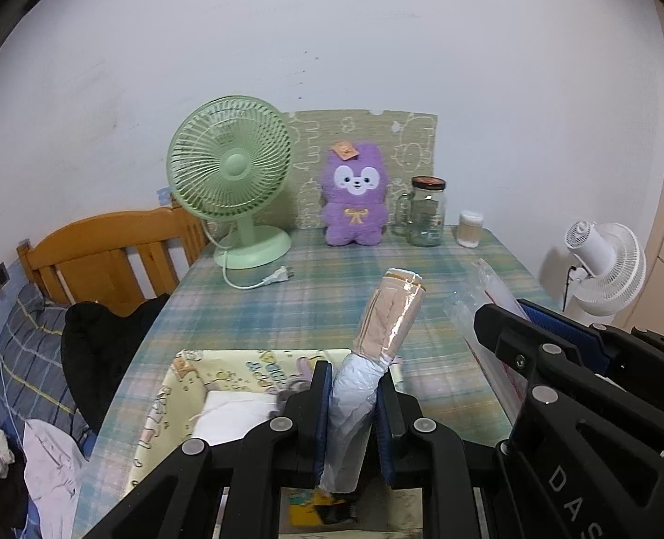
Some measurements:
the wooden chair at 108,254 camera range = 0.68 m
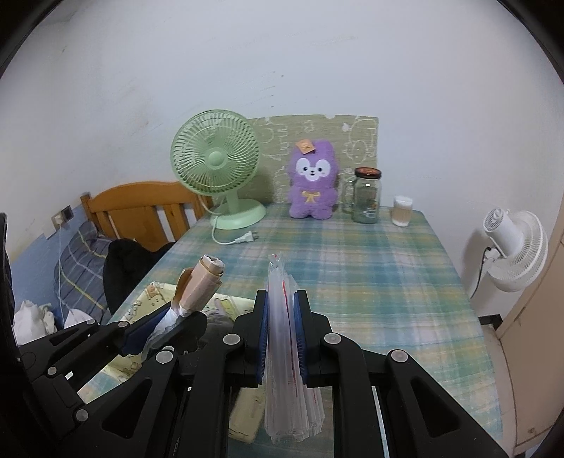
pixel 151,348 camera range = 0.10 m
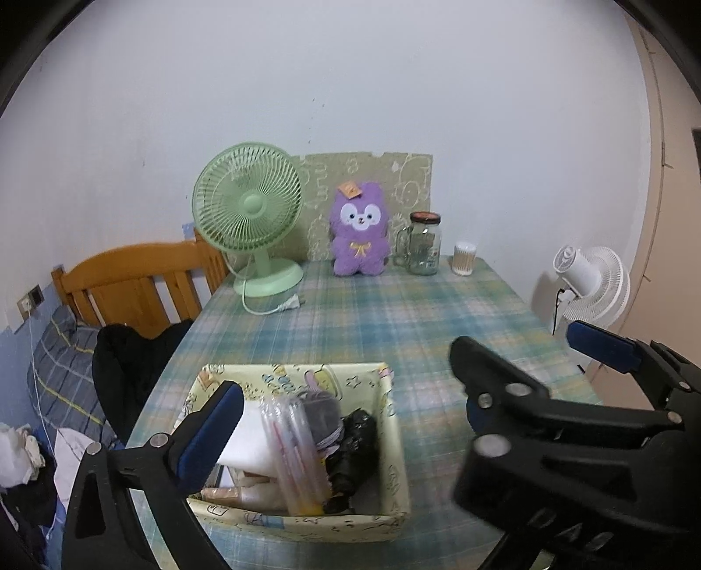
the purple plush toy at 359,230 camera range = 0.59 m
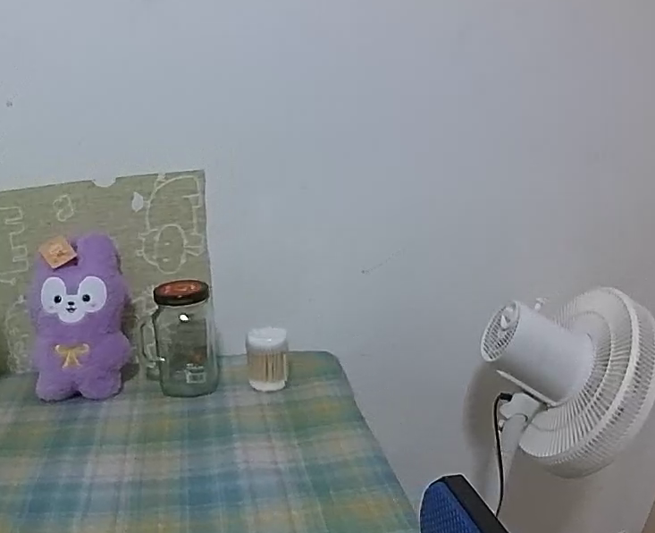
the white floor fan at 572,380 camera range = 0.73 m
